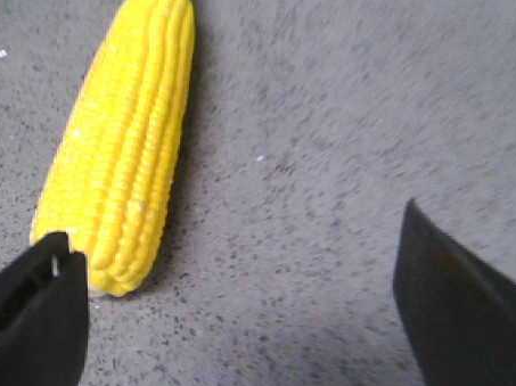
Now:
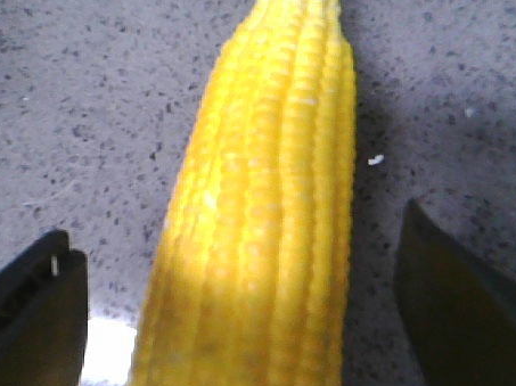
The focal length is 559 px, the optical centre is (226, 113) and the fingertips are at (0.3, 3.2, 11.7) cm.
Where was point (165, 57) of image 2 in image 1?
[92, 31]
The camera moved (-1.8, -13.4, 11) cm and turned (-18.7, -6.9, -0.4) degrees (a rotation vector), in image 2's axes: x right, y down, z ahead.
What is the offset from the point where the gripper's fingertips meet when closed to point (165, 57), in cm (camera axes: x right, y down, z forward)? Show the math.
In image 1: (92, 31)
Lens distortion: small
With the camera's turn undone = (92, 31) rotated by (18.7, 6.9, 0.4) degrees = (153, -169)
Disparity in y = -169 - 57 = -226 px
Pixels from centre = -169 - 113 = -282 px
Depth = (focal length · move down - pixels from centre · move ahead) / disparity = (559 · (-13.4) - (-282) · 11) / (-226) = (-7490.6 - (-3102)) / (-226) = -4388.6 / (-226) = 19.4 cm
Right of the camera = (x - centre x) · depth / focal length = (165 - 226) · 19.4 / 559 = -2.1 cm
Down from the camera = (y - centre y) · depth / focal length = (57 - 113) · 19.4 / 559 = -1.9 cm
Offset = (right, down, depth) - fingertips = (-2.1, -1.9, 19.4) - (0.3, 3.2, 11.7) = (-2.4, -5.1, 7.7) cm
If I closed now, would that point be between the fingertips? no
